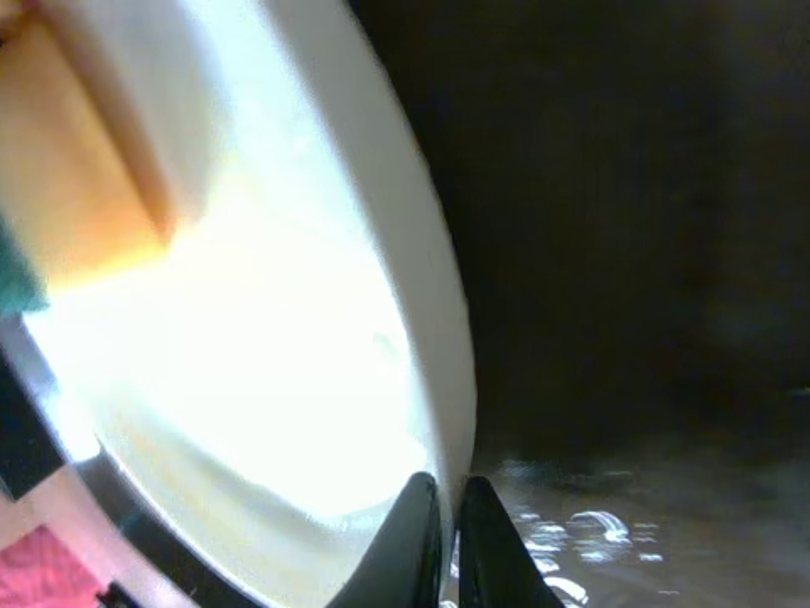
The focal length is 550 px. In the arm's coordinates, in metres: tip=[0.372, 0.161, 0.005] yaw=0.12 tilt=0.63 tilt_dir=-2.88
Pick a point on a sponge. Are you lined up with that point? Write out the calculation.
Sponge: pixel (39, 225)
Where the gripper would land, going straight down: (487, 460)
Offset right in the image ≈ -0.098 m
Offset up in the image ≈ 0.033 m
Image right, in the arm's axes = (cos(yaw), sin(yaw)) = (cos(0.12), sin(0.12)) = (0.993, 0.120)
Image up, in the arm's axes = (-sin(yaw), cos(yaw)) = (-0.120, 0.993)
Move = offset right × image right + offset up × image up = -0.098 × (0.993, 0.120) + 0.033 × (-0.120, 0.993) = (-0.101, 0.021) m
Goal = tip + move = (0.372, 0.161) + (-0.101, 0.021) = (0.271, 0.182) m
Distance to move = √((-0.101)² + 0.021²) = 0.103 m
Lined up (within 0.02 m)? 0.103 ≥ 0.02, so no
